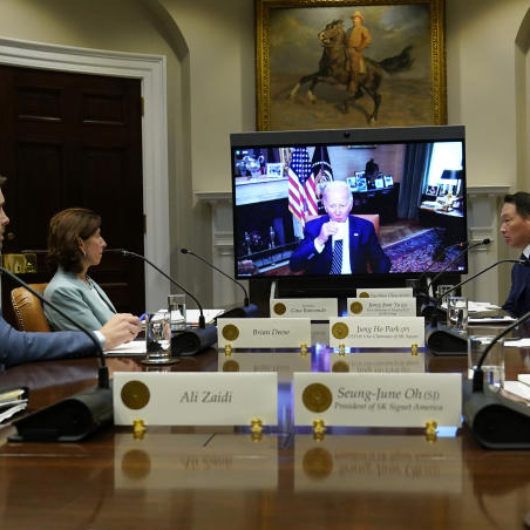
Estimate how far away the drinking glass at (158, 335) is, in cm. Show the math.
Opposite edges: (159, 311), (158, 364)
Physical size ≈ 14.8 cm
Size in pixels = √((159 - 158)² + (364 - 311)²) = 53 px
Focal length ≈ 910 px
Depth = focal length × physical size / size in pixels = 910 × 14.8 / 53 = 254.1 cm
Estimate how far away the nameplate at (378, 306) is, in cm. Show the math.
Opposite edges: (347, 306), (416, 306)
Physical size ≈ 26.0 cm
Size in pixels = 416 - 347 = 69 px
Depth = focal length × physical size / size in pixels = 910 × 26.0 / 69 = 342.9 cm
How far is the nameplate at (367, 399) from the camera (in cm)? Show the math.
Opposite edges: (292, 399), (462, 399)
Physical size ≈ 28.4 cm
Size in pixels = 462 - 292 = 170 px
Depth = focal length × physical size / size in pixels = 910 × 28.4 / 170 = 152.0 cm
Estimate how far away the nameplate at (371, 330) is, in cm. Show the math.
Opposite edges: (330, 332), (425, 332)
Physical size ≈ 29.7 cm
Size in pixels = 425 - 330 = 95 px
Depth = focal length × physical size / size in pixels = 910 × 29.7 / 95 = 284.5 cm
